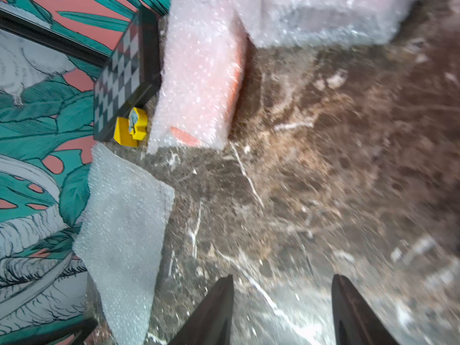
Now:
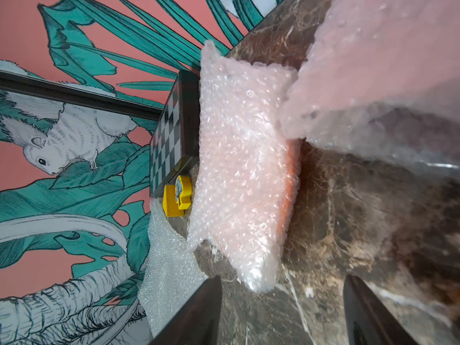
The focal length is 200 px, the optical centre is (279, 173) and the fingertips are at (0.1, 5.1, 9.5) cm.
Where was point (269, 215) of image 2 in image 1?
[223, 91]
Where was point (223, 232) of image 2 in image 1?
[187, 112]
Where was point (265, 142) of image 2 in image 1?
[222, 39]
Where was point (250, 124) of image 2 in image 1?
[212, 26]
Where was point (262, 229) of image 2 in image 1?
[217, 100]
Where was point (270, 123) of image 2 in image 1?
[225, 25]
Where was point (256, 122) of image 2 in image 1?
[217, 24]
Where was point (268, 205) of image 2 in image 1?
[222, 83]
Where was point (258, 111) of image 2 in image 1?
[217, 15]
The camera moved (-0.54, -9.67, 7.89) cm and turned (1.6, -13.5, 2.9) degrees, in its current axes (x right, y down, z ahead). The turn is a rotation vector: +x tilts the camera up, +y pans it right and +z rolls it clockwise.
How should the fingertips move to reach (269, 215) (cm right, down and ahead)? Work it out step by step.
In image 1: (223, 91)
Lens distortion: small, but non-square pixels can throw off triangulation
Depth ≈ 13.4 cm
Right of the camera ≈ -0.6 cm
Down from the camera ≈ 2.6 cm
Offset = (right, down, depth) − fingertips = (-0.6, 2.6, 13.4) − (0.1, 5.1, 9.5) = (-0.7, -2.5, 3.9) cm
If I closed now, would that point be between the fingertips? no
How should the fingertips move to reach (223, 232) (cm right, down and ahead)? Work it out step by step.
In image 1: (187, 112)
Lens distortion: small, but non-square pixels can throw off triangulation
Depth ≈ 16.1 cm
Right of the camera ≈ -4.5 cm
Down from the camera ≈ 4.4 cm
Offset = (right, down, depth) − fingertips = (-4.5, 4.4, 16.1) − (0.1, 5.1, 9.5) = (-4.6, -0.7, 6.6) cm
If I closed now, would that point be between the fingertips? no
